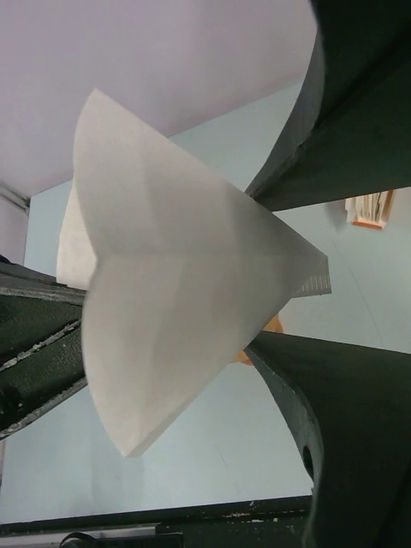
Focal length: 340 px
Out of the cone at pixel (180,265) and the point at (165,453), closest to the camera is the cone at pixel (180,265).
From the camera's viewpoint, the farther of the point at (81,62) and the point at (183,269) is the point at (81,62).
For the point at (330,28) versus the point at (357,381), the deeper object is the point at (357,381).
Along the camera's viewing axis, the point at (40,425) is 23.9 inches out.
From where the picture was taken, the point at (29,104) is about 25.4 inches away.
